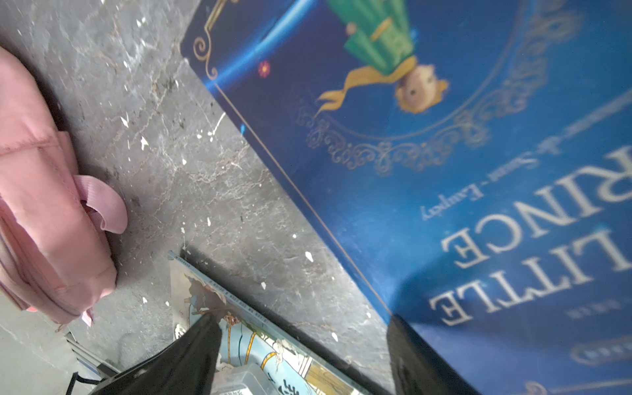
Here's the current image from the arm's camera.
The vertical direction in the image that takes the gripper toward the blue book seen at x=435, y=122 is up.
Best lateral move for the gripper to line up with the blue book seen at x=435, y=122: right.
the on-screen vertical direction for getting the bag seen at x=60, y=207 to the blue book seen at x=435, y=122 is up
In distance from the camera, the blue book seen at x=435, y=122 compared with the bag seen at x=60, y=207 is closer.
